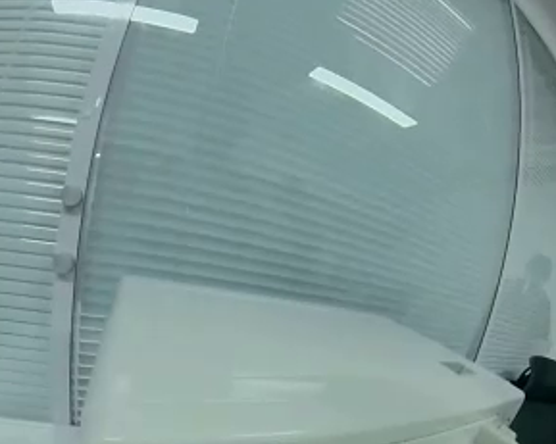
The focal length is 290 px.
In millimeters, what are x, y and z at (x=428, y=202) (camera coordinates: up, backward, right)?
(52, -618, 319)

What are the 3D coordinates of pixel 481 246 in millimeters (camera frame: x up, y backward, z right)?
(-37, -717, 541)

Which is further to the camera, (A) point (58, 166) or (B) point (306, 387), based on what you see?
(A) point (58, 166)

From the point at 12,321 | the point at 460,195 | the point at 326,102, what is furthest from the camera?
the point at 460,195

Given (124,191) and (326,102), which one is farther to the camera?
(326,102)

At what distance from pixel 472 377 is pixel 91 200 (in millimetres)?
493

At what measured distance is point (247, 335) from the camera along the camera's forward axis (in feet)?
0.610

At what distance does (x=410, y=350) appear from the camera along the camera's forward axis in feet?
0.870

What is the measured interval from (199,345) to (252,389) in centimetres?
4.4

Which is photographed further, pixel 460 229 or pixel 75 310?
pixel 460 229

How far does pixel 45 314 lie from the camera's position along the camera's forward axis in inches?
12.22

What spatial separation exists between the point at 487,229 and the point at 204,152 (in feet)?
2.419

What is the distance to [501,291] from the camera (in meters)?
0.775

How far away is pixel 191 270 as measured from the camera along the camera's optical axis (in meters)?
0.407

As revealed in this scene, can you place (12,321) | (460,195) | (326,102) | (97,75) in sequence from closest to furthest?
1. (12,321)
2. (97,75)
3. (326,102)
4. (460,195)

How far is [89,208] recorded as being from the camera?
35.0cm

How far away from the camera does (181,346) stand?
14.0cm

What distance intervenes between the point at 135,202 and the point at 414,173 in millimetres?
525

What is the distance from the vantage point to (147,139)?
39.0cm

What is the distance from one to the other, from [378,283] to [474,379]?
326 millimetres

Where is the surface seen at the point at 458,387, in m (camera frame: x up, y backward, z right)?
(-0.127, -0.202, 0.159)

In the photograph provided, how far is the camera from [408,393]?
16.4 centimetres

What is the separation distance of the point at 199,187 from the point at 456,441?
0.414 metres
